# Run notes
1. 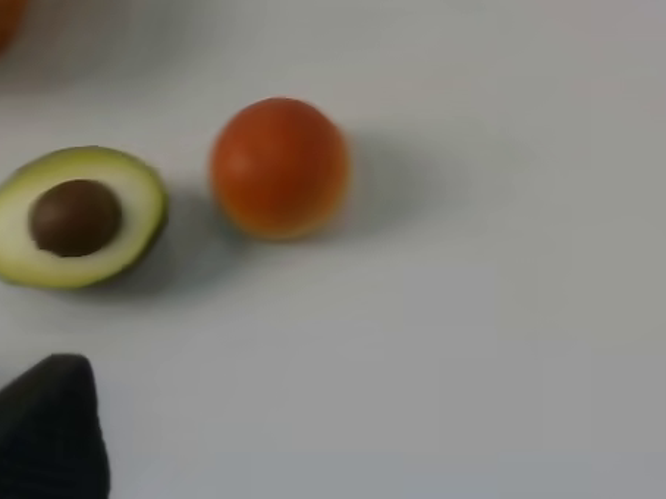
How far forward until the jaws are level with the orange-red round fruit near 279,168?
25.9 cm.

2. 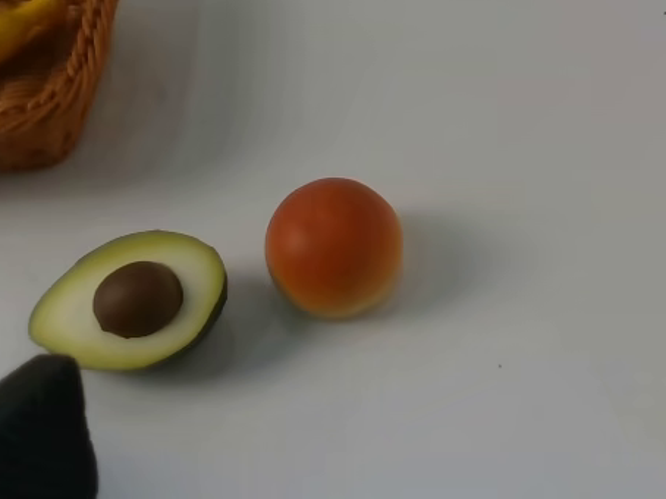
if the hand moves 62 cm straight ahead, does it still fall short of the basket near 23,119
No.

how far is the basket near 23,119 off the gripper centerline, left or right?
Left: 18.8 cm.

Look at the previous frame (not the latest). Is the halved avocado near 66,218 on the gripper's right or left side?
Left.

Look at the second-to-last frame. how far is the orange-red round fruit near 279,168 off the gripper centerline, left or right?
Left: 5.7 cm.

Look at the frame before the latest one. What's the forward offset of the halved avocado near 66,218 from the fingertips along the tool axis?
24.4 cm.

